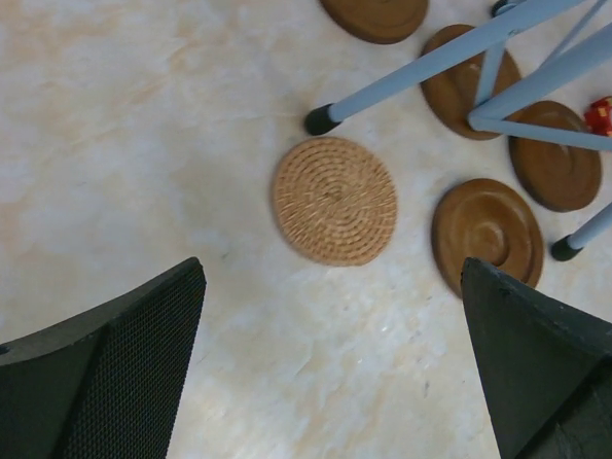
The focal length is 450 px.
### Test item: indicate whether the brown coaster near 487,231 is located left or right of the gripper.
right

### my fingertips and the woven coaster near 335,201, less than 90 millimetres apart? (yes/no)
no

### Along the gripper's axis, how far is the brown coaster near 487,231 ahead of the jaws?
146 millimetres

